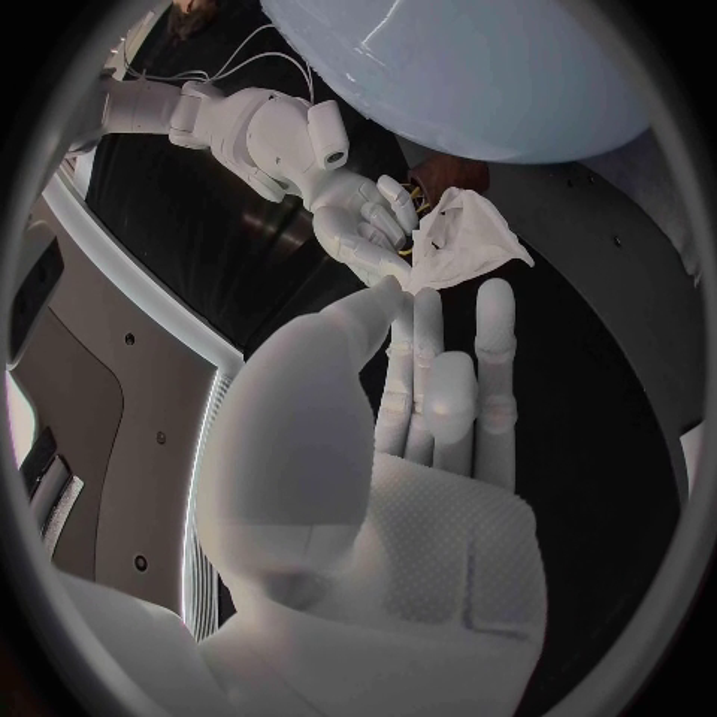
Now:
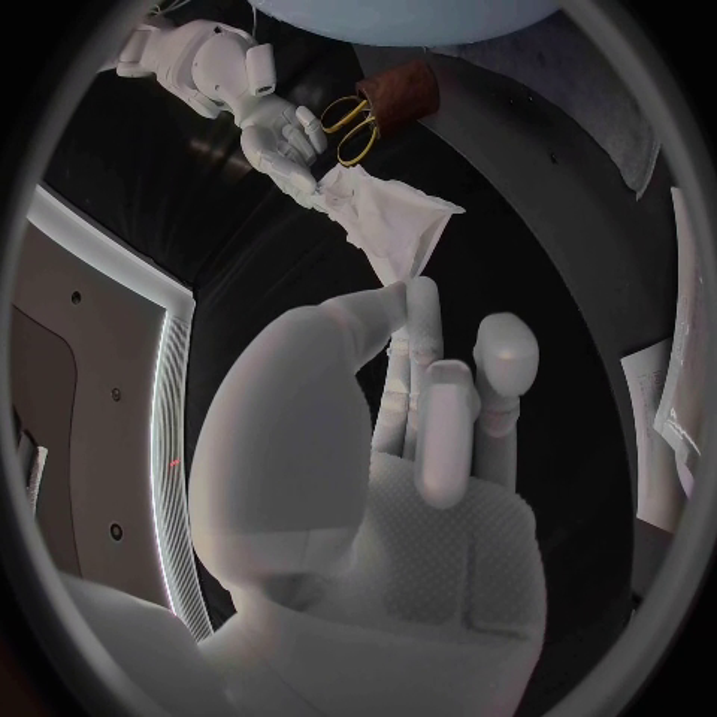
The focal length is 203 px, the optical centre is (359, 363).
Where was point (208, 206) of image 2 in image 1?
[261, 277]
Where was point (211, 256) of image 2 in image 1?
[262, 324]
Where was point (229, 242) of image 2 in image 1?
[280, 313]
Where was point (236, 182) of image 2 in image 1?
[288, 257]
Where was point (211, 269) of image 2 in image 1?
[262, 336]
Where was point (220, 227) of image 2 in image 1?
[272, 298]
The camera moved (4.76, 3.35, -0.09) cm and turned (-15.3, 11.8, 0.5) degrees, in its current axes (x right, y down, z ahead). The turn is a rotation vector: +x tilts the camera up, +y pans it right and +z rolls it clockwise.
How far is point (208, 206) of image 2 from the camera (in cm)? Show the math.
Match in image 1: (261, 277)
Lens distortion: too large to triangulate
Depth by eye ≈ 84.0 cm
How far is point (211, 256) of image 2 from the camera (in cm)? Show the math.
Match in image 1: (262, 324)
Lens distortion: too large to triangulate
Depth by eye ≈ 111.4 cm
